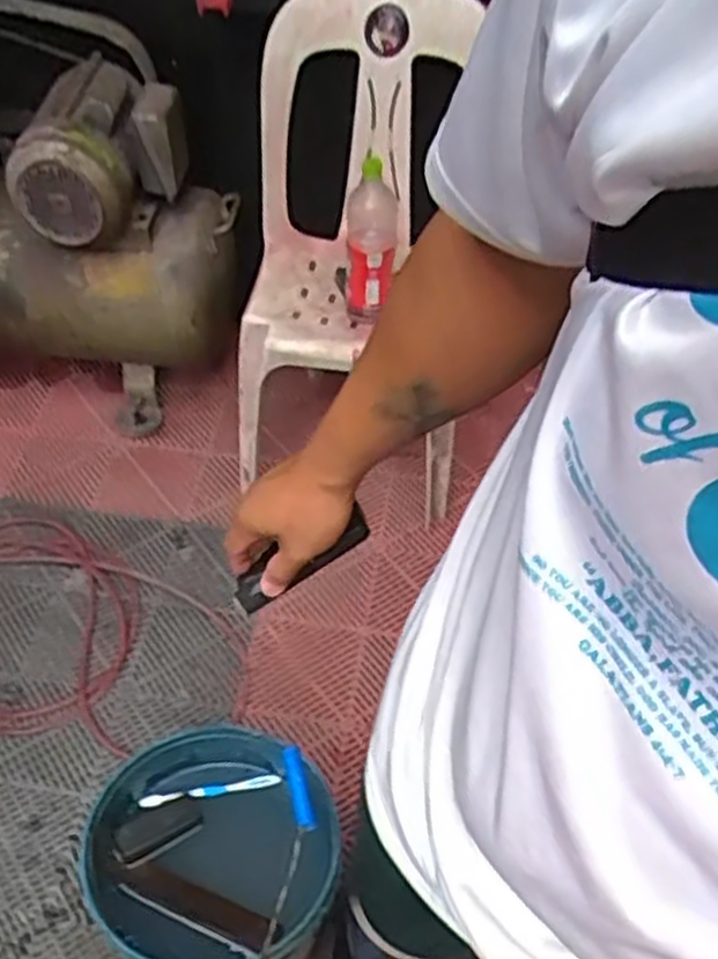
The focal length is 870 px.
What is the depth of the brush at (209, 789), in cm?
116.6
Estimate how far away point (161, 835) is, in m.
1.12
